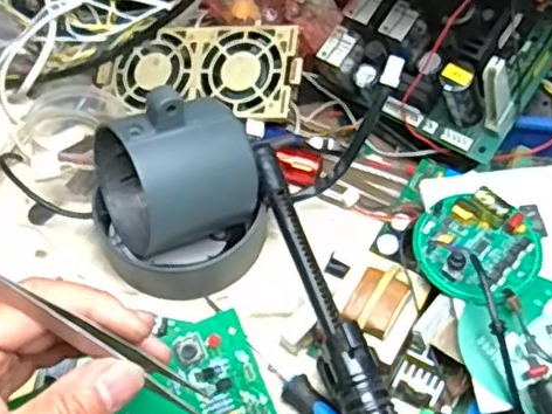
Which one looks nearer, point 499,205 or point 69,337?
point 69,337

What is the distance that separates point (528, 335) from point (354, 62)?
206 mm

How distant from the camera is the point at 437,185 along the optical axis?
1.484ft

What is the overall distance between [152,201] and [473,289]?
0.185 m

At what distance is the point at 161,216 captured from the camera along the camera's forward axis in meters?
0.421

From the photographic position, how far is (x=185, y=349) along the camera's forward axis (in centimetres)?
34.9

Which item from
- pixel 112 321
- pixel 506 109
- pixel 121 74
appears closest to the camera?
pixel 112 321

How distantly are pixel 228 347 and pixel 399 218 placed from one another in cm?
15.6

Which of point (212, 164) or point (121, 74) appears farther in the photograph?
point (121, 74)

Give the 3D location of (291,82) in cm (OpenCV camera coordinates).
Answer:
(1.0, -8.2, 48.6)

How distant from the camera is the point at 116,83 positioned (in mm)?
525

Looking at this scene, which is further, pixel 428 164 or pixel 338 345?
pixel 428 164

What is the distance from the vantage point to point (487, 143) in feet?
1.553

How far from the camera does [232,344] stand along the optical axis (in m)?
0.355

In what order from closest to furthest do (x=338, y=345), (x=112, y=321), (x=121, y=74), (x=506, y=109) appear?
(x=112, y=321) < (x=338, y=345) < (x=506, y=109) < (x=121, y=74)

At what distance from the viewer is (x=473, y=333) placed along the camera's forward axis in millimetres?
405

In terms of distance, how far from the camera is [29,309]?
0.906 feet

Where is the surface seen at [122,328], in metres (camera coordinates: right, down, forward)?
(-0.060, 0.047, 0.288)

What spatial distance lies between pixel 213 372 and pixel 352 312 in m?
0.102

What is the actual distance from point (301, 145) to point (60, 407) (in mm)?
287

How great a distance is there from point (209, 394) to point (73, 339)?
8.4 centimetres

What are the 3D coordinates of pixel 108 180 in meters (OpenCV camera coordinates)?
(-0.104, -0.016, 0.458)

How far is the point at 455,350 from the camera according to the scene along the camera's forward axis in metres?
0.407
